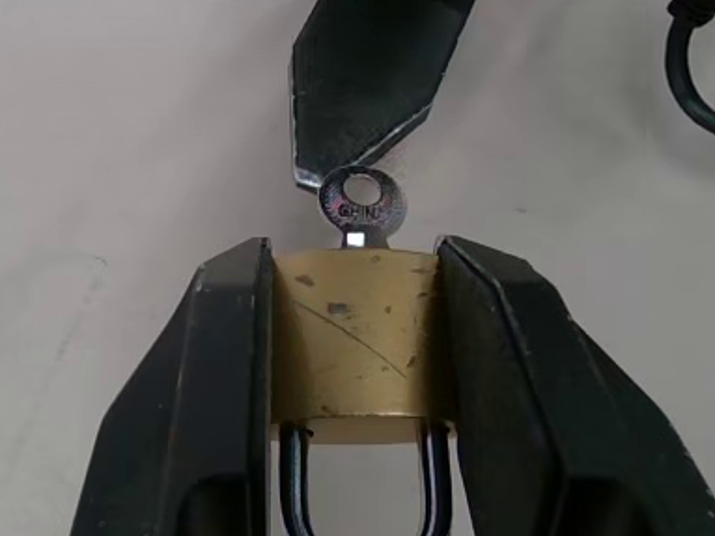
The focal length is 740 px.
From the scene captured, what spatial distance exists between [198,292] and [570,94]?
168 mm

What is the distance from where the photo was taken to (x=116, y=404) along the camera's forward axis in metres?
0.068

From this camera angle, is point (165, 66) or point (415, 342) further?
point (165, 66)

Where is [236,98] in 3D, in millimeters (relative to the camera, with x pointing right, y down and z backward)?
(-35, -50, -210)

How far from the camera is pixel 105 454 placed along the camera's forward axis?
0.209 ft

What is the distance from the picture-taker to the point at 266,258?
0.305ft

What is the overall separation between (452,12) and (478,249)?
3.07 inches

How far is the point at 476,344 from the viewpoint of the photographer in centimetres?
8.3

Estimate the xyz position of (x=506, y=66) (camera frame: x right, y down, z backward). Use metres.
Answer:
(0.045, -0.061, -0.223)

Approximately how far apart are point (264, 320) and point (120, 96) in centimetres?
15.5

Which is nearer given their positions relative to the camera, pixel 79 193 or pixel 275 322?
pixel 275 322

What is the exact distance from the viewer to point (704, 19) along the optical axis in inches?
6.42

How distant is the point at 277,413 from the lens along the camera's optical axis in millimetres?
87

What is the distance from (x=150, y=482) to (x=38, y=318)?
0.132 metres

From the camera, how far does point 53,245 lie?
18.6cm

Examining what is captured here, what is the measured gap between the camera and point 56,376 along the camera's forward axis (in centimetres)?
17.1

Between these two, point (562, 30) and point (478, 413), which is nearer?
point (478, 413)

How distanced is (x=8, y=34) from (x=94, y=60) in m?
0.032

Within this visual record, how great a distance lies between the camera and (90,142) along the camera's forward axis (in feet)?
0.662

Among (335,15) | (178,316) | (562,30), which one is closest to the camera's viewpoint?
(178,316)

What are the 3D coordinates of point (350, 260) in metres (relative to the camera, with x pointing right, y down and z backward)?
(-0.001, -0.001, -0.094)

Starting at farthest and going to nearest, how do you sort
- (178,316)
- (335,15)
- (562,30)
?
(562,30) > (335,15) > (178,316)

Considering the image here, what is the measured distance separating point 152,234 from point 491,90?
107mm
